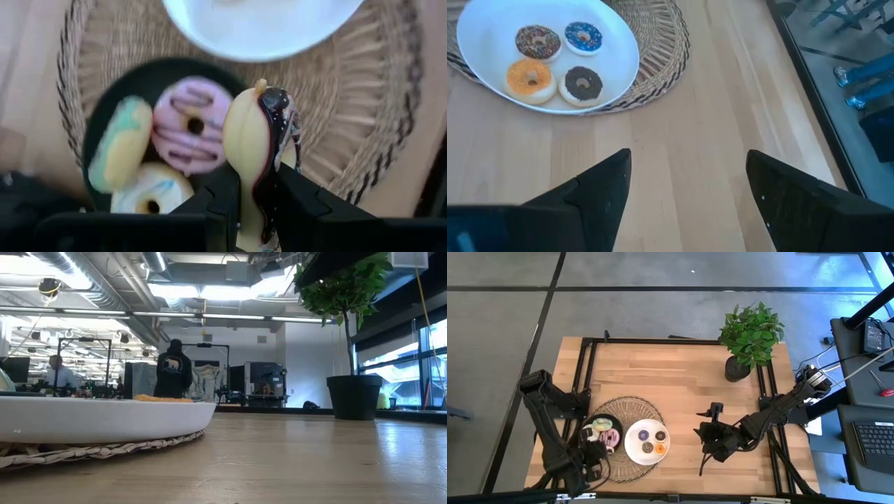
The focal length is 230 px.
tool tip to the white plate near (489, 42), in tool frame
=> 21.7 cm to the left, 5.4 cm up, 17.7 cm forward
